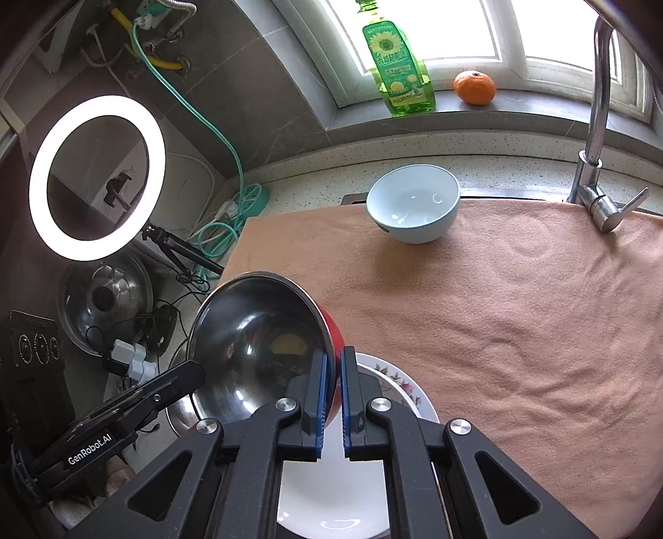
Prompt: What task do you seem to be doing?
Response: I seem to be moving or tidying dishes on a kitchen counter.

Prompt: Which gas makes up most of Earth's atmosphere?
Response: Nitrogen

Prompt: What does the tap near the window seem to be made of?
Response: It seems to be made of shiny, chrome-like metal.

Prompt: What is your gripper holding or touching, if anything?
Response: The rim of a metal bowl, it seems

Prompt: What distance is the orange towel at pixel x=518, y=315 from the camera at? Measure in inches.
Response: 8.0 inches

